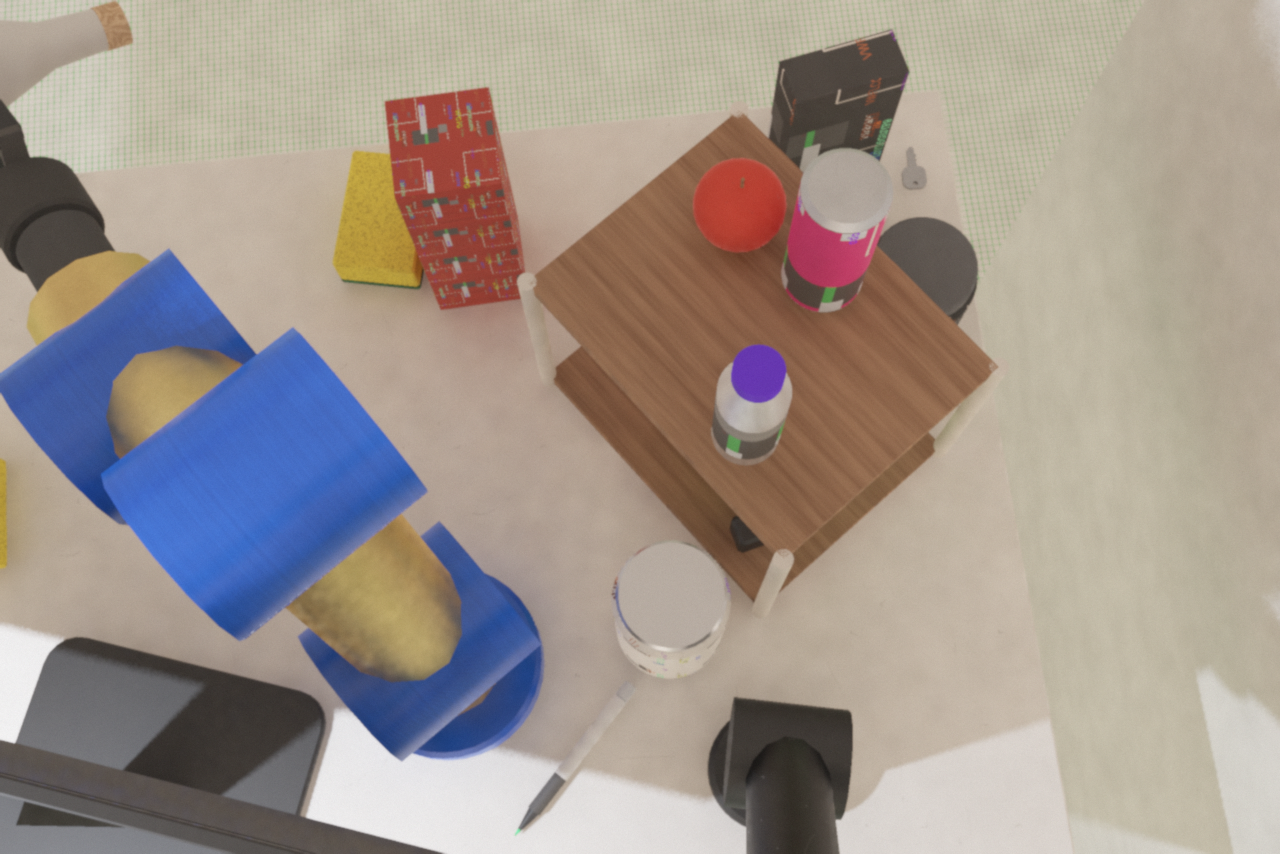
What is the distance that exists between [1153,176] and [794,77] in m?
0.34

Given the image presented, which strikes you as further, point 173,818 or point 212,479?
point 212,479

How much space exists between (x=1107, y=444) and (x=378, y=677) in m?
0.74

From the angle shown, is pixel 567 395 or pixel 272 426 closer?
pixel 272 426

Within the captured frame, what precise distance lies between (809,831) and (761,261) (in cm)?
37.1

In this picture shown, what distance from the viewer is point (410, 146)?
37.63 inches

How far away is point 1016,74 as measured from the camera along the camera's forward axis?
1.87m

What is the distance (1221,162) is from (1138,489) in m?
0.33

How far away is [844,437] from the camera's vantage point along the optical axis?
0.90m

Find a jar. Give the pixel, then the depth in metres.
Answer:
[670,608], 0.937 metres

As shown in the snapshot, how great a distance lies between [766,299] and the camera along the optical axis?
929mm

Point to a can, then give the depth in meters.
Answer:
(835, 228), 0.801 meters

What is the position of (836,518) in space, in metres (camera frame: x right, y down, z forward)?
(0.150, 0.070, 1.084)

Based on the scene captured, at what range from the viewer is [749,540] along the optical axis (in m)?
1.05

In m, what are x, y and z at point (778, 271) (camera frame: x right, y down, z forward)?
(0.091, -0.102, 0.935)

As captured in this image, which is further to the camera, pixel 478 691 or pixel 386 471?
pixel 478 691

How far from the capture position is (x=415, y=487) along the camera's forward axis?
0.70 m

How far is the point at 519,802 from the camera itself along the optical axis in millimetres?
1041

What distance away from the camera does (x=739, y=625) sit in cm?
107.6
